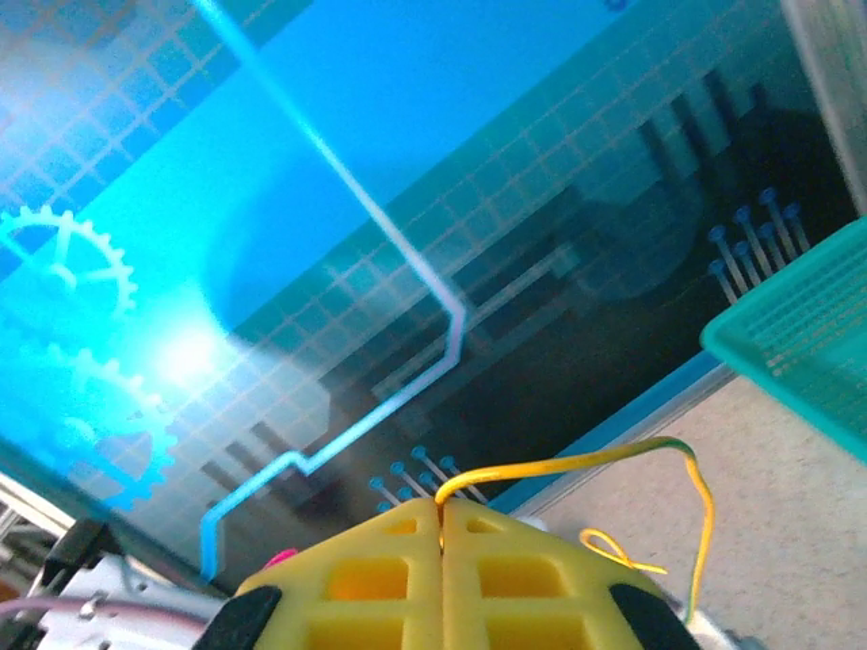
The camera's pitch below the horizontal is 22°.
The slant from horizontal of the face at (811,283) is 84°.
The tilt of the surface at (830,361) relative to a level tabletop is 11°.
